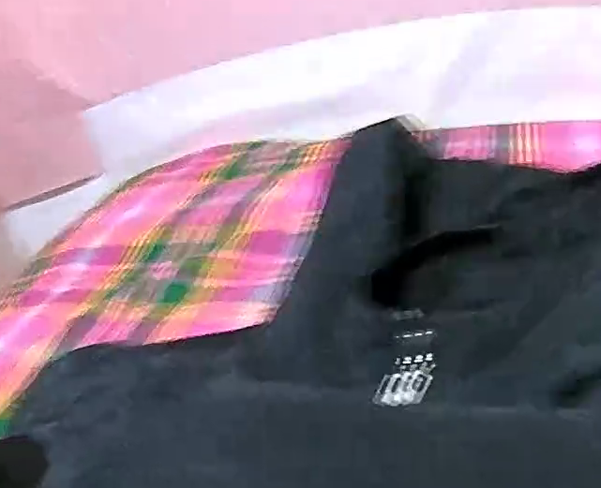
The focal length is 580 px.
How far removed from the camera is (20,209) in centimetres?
116.8

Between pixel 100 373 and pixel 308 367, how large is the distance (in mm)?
127

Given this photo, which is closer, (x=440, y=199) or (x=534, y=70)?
(x=440, y=199)

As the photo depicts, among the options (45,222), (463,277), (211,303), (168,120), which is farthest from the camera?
(45,222)

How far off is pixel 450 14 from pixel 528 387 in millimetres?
558

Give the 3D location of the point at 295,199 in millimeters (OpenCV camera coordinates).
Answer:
(-5, -48, 629)

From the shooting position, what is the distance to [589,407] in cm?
24.3

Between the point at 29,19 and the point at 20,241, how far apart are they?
52.0cm

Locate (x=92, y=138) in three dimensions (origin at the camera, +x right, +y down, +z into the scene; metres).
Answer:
(-0.374, -0.210, 1.006)

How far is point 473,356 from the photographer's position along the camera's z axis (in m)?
0.29

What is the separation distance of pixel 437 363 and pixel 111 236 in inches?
19.61

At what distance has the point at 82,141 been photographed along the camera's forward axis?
1017 mm

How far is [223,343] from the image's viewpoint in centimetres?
36.9

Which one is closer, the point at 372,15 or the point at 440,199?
the point at 440,199

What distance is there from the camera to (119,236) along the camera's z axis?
26.68 inches

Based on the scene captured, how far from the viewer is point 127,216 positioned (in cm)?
72.9

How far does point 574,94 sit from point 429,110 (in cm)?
19.0

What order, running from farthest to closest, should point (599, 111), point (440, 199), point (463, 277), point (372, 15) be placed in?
point (372, 15) → point (599, 111) → point (440, 199) → point (463, 277)

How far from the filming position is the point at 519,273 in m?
0.31

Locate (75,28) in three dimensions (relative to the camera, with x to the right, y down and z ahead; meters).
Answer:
(-0.377, -0.393, 0.901)

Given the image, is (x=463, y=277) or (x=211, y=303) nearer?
(x=463, y=277)

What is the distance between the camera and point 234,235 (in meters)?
0.59

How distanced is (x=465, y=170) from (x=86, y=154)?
0.78 metres
